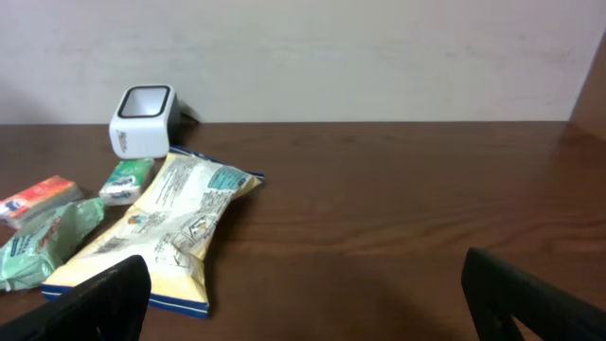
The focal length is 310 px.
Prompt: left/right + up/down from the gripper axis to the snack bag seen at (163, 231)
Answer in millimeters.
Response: Left: 129 millimeters / down: 101 millimeters

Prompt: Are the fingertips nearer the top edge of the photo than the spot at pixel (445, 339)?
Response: Yep

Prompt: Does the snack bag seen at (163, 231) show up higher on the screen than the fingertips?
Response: Yep

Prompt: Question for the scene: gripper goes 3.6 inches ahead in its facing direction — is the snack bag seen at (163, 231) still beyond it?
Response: Yep

